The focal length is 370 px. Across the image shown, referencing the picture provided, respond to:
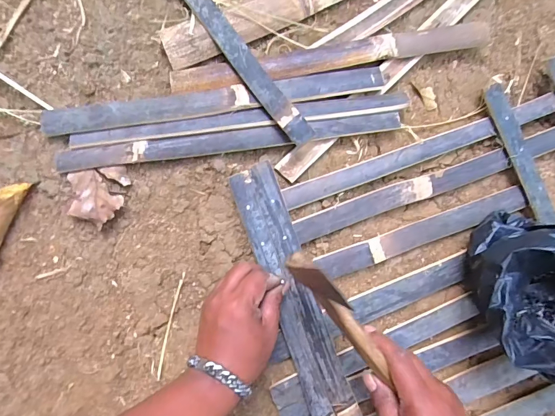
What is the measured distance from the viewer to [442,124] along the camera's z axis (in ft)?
1.561

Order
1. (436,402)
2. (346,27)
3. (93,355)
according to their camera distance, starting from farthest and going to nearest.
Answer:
(346,27) → (93,355) → (436,402)

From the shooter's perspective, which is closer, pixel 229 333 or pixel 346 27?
pixel 229 333

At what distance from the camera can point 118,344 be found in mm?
428

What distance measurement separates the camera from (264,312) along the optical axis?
38.7 centimetres

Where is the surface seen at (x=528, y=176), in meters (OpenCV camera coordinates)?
(0.309, -0.039, 0.458)

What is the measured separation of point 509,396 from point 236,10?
578mm

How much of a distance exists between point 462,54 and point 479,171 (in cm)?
15.5

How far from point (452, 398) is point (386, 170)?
25.0 centimetres

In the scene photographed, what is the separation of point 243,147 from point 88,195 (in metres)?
0.185

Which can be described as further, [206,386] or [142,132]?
[142,132]

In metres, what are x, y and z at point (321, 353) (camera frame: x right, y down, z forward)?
(0.050, 0.167, 0.426)

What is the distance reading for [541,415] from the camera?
0.457 metres

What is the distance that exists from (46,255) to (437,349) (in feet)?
1.542

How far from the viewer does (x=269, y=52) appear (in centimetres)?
46.4

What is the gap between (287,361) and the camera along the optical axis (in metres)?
0.440

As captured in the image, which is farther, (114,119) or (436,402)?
(114,119)

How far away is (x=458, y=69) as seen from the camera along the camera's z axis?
482 millimetres

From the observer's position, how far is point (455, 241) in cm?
46.7

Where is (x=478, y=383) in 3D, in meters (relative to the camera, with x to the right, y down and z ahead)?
(0.242, 0.211, 0.447)

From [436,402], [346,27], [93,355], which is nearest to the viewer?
[436,402]

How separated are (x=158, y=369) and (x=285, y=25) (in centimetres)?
43.6

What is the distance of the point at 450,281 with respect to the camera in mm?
455
